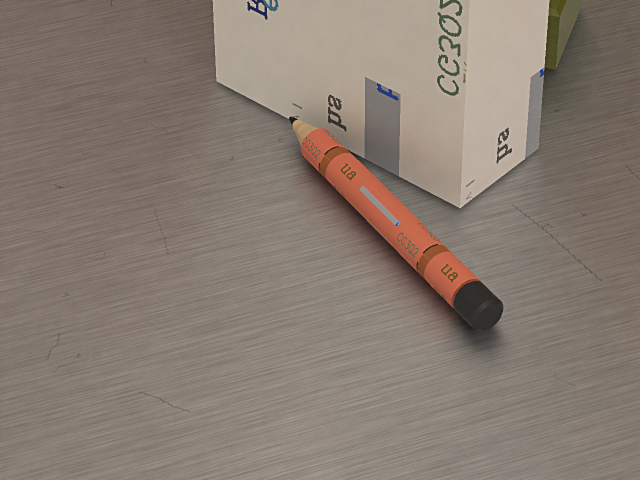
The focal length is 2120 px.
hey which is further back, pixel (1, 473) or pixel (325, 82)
pixel (325, 82)

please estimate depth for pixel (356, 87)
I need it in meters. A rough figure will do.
approximately 0.61 m

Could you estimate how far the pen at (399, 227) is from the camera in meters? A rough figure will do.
approximately 0.59 m

